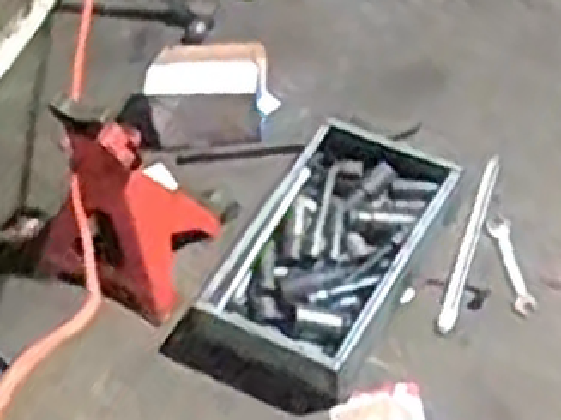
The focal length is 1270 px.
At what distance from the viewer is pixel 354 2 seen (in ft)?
6.24

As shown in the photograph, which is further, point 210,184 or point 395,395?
point 210,184

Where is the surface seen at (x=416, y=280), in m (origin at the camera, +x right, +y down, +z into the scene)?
(0.170, 0.088, 1.579)

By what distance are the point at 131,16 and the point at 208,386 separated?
53.4 cm

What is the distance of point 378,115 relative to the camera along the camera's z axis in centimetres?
175.7

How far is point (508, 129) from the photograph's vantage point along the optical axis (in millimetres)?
1699

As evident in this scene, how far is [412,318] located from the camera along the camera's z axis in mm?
1566

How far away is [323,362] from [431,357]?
0.14 m

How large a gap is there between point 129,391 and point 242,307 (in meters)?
0.17

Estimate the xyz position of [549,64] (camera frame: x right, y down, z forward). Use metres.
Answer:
(0.398, -0.216, 1.865)

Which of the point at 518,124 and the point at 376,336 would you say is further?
the point at 518,124

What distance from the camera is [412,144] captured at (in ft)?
5.48

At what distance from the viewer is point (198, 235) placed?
160.0 centimetres

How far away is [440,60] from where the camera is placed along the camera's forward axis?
1.85m

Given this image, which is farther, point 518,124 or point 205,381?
point 518,124

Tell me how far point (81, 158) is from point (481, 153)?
0.51 m

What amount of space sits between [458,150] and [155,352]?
48.0 centimetres

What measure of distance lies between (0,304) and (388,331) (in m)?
0.49

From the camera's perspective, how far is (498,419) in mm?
1526

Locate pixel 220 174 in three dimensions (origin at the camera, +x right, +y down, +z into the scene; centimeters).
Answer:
(-8.1, -4.9, 172.1)

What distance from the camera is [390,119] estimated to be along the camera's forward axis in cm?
174.8
